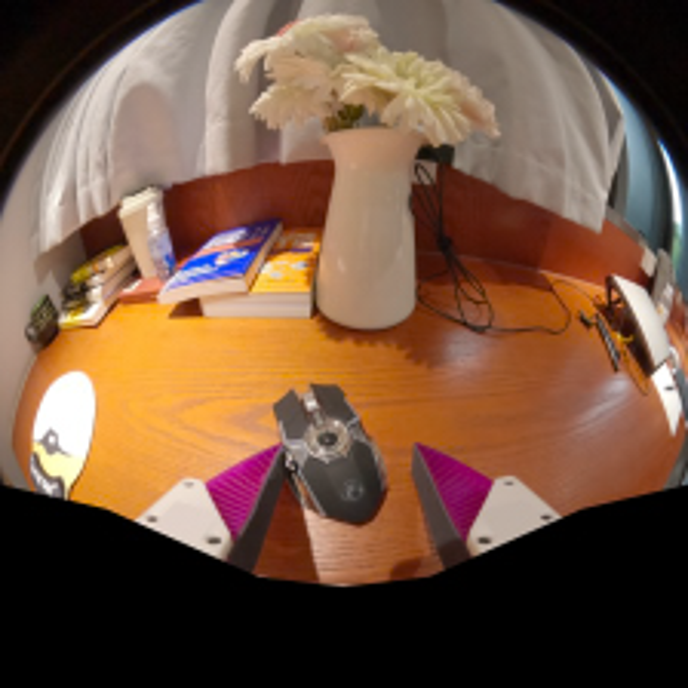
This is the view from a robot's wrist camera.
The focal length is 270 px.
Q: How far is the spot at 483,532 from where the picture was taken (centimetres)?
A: Around 6.3 cm.
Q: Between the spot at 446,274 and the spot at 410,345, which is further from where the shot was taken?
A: the spot at 446,274
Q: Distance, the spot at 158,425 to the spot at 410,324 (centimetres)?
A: Roughly 31.0 cm.
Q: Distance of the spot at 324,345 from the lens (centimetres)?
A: Maybe 29.6 cm.
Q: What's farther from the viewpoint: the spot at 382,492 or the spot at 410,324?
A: Farther: the spot at 410,324
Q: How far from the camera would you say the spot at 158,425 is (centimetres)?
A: The depth is 21.1 cm.
